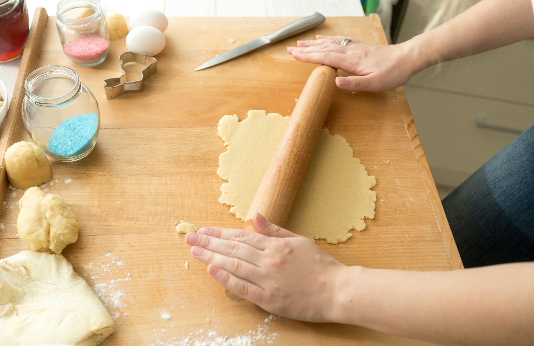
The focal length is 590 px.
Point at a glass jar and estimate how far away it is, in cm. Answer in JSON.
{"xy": [60, 113], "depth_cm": 71.6}
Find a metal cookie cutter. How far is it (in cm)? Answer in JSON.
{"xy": [129, 85], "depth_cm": 81.3}
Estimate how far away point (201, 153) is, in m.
0.770
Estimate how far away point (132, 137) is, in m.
0.778
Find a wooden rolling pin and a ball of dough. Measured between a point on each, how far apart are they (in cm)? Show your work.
Wooden rolling pin: pixel (292, 153), depth ≈ 72.5 cm
Ball of dough: pixel (46, 222), depth ≈ 65.6 cm
Offset across the image ≈ 29.0 cm
Depth offset = 72.5 - 65.6 = 6.9 cm
Distance = sqrt(offset across the image^2 + depth offset^2) = sqrt(29.0^2 + 6.9^2) = 29.8 cm
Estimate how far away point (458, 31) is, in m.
0.814
